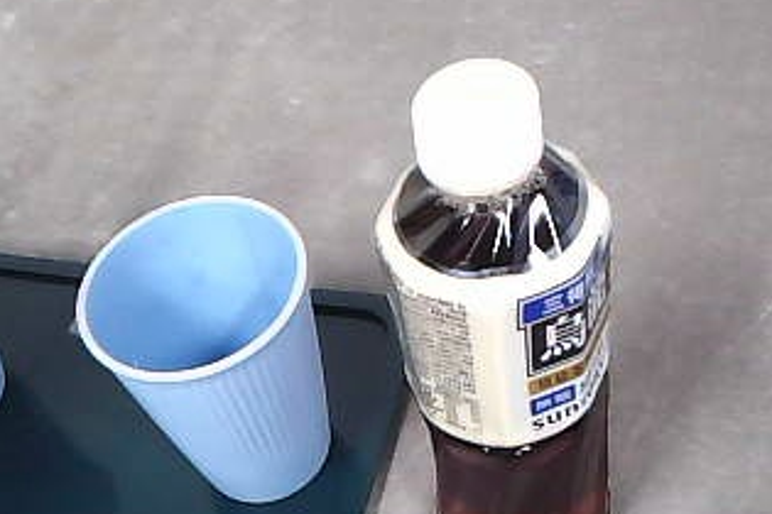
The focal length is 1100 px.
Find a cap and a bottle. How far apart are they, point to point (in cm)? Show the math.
Cap: at (479, 106), depth ~ 26.2 cm
Bottle: at (496, 228), depth ~ 27.6 cm
Difference across the image ~ 2.8 cm
Depth difference = 27.6 - 26.2 = 1.4 cm
Straight-line distance = sqrt(difference across the image**2 + depth difference**2) = sqrt(2.8**2 + 1.4**2) = 3.1 cm
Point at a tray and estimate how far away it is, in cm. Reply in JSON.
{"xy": [64, 495], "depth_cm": 47.0}
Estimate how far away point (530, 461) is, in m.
0.34
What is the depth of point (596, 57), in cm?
56.0
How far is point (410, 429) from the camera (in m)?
0.46
